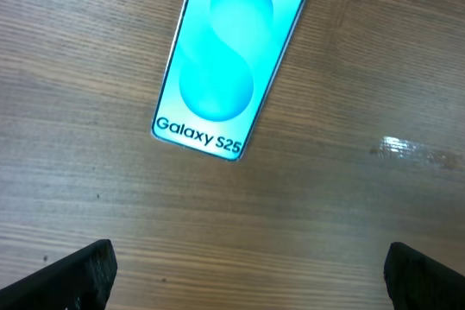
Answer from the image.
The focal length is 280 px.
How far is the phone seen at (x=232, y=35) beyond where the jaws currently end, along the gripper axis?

12.6 cm forward.

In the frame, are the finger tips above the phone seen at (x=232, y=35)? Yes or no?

No.

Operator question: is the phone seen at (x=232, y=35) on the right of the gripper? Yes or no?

no

